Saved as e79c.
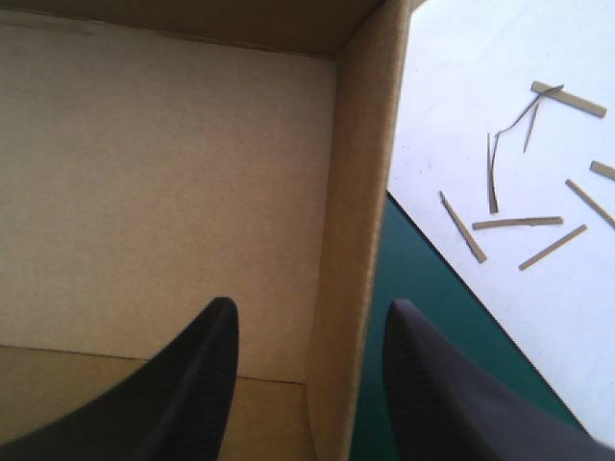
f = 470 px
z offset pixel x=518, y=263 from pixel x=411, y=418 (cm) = 18.3
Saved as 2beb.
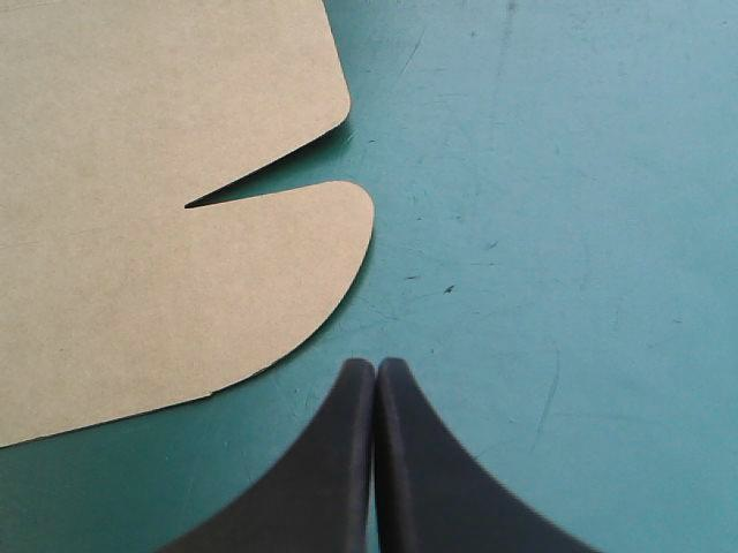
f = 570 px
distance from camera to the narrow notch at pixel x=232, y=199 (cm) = 29.9
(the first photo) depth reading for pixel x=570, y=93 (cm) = 27.8
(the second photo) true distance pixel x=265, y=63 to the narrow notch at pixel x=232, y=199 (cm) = 9.7
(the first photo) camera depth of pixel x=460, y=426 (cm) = 6.9
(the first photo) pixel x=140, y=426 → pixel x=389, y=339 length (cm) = 6.4
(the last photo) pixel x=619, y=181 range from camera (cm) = 29.7
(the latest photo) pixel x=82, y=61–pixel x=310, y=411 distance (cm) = 25.8
